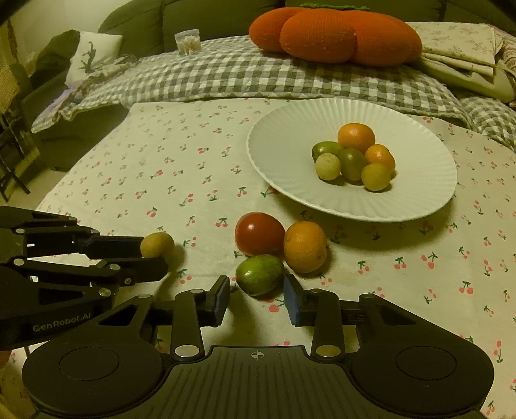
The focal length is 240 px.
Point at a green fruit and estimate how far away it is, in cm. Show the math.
Location: (260, 274)
Opposite edges: (239, 286), (282, 262)
Apparent size = sqrt((282 - 239)^2 + (286 - 262)^2) = 49 px
Actual size ≈ 3.3 cm
Depth = focal length * actual size / apparent size = 240 * 3.3 / 49 = 16.2 cm
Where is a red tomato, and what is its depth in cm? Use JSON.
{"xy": [260, 234], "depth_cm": 16.7}
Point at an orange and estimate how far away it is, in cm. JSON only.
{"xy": [305, 247], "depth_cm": 15.4}
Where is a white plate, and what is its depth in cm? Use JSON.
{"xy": [290, 135], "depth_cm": 25.0}
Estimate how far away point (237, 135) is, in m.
0.298
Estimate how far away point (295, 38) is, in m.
0.302
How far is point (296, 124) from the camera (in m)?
0.260
